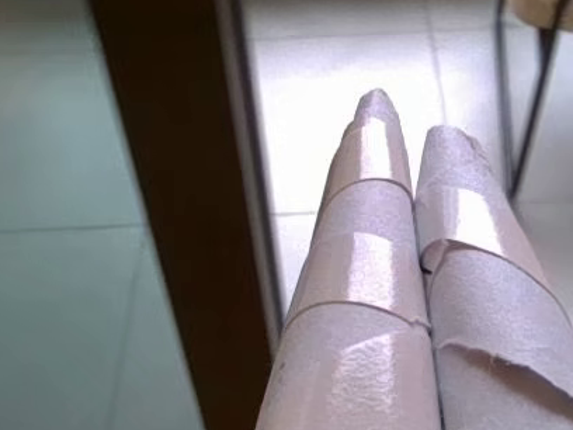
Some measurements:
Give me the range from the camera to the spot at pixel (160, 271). Its depth is about 75.9cm.
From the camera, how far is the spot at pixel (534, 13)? Close to 152.6cm.
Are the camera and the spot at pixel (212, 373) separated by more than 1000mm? nope
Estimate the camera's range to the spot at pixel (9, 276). I'd estimate 78.8cm.
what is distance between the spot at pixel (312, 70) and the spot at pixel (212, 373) That's roughly 128.0cm.
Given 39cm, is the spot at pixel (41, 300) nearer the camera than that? nope
